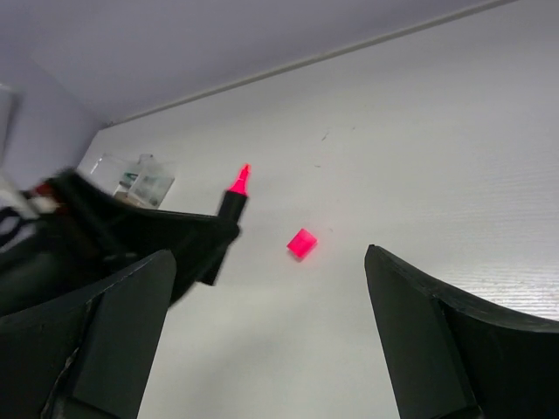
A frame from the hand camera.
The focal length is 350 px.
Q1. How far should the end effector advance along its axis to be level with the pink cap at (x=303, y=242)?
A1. roughly 157 mm

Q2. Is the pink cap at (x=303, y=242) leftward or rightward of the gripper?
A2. right

